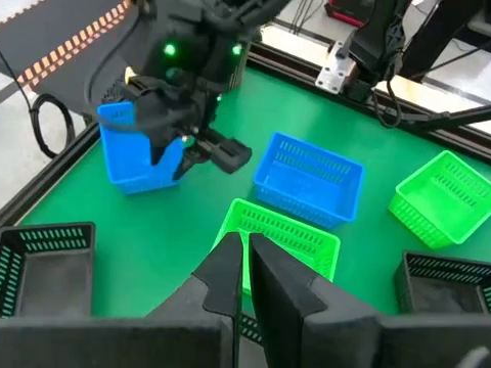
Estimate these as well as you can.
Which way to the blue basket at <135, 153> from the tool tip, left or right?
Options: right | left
left
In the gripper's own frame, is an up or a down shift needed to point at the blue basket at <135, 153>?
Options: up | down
down
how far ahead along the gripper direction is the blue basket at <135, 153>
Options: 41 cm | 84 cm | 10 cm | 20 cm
41 cm
